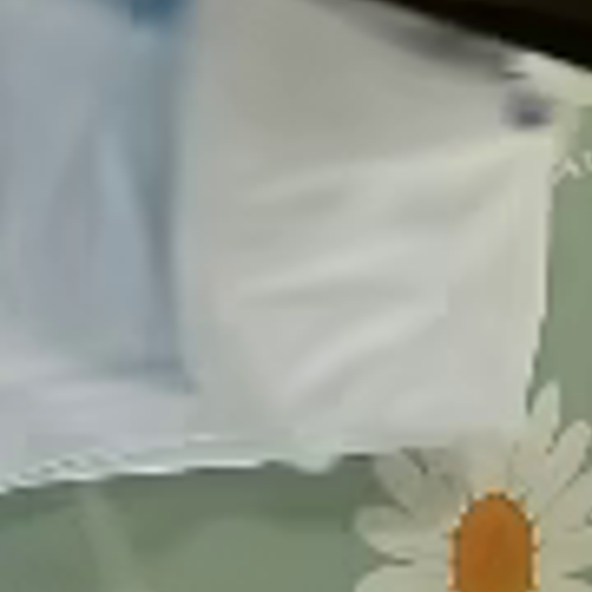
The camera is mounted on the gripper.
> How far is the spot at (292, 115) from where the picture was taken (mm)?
Roughly 448 millimetres from the viewpoint.
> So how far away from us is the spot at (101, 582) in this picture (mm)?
Approximately 407 millimetres.
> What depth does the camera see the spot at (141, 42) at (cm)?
41.9 centimetres, roughly.
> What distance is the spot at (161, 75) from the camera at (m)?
The camera is 0.423 metres from the spot at (161, 75).
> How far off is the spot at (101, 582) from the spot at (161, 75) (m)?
Estimated: 0.134 metres.
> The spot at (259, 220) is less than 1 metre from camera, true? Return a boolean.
True
